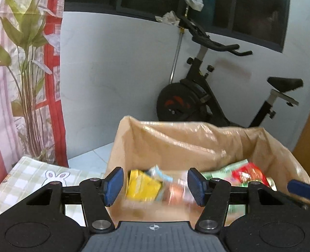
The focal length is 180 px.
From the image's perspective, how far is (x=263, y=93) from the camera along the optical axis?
1.15 meters

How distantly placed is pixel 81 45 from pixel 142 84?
2.010 ft

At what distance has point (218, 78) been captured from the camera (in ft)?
4.55

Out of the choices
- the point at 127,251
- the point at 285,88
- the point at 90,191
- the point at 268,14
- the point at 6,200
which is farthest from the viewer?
the point at 268,14

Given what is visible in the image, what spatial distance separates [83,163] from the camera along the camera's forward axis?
3.902 ft

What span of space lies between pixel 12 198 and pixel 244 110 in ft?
4.81

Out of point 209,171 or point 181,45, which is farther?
point 181,45

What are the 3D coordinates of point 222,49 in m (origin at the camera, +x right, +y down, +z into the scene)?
(0.369, -0.421, 0.875)

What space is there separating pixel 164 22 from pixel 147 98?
0.68 metres

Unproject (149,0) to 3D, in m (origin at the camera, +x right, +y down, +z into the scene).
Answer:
(-0.043, -1.057, 1.265)

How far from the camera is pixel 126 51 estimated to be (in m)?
1.18

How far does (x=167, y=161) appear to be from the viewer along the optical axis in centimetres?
33.2

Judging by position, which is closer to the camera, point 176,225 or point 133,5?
point 176,225

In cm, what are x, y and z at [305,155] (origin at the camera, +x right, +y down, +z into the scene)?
(67.5, 12.8, 59.1)

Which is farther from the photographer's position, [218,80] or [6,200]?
[218,80]

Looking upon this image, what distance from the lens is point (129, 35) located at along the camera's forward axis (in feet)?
3.73

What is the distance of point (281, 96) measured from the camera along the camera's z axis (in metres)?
0.87

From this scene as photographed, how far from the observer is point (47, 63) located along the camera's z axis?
0.54 m

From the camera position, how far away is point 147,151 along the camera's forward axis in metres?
0.32

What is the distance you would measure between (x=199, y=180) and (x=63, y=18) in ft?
3.33

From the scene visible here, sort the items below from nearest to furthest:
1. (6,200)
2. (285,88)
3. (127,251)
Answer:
(127,251) → (6,200) → (285,88)

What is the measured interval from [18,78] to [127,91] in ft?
3.15

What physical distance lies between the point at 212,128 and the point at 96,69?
37.24 inches
